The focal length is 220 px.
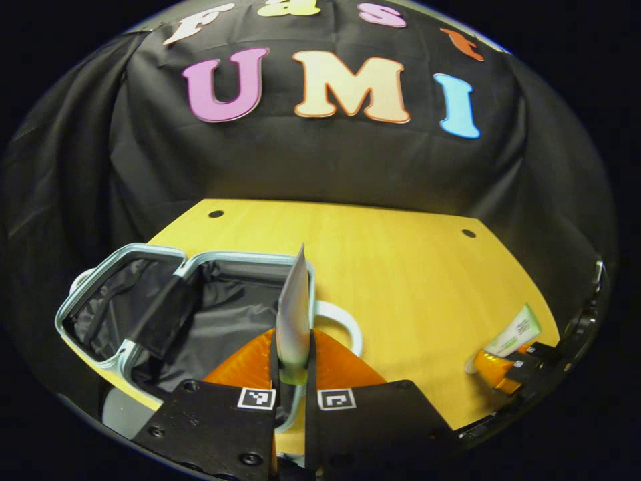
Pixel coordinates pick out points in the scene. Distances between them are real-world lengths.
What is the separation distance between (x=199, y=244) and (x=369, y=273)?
423 millimetres

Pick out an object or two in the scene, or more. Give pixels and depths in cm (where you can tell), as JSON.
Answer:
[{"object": "open suitcase", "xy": [191, 304], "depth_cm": 28.5}, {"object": "grey tube", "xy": [294, 310]}]

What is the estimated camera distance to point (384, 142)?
1.861ft

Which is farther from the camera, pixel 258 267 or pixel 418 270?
pixel 418 270

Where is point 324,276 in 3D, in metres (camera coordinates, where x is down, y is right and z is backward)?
(0.080, 0.008, -0.419)

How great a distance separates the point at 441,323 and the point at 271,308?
30.1cm

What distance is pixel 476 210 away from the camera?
0.690 m

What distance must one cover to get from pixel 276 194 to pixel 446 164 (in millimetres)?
602

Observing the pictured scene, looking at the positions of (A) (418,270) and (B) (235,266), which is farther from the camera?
(A) (418,270)

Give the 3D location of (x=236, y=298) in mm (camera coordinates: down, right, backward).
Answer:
(110, -137, -322)

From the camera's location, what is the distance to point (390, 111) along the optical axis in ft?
1.642

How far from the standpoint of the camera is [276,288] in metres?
0.347

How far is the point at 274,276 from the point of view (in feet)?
1.134

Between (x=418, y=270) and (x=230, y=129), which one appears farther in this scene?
(x=230, y=129)

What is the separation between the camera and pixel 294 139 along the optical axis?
56.9cm

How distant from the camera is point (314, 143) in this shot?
579 millimetres

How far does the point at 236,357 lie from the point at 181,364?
22.2 cm

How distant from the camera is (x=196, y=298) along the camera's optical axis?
300 millimetres
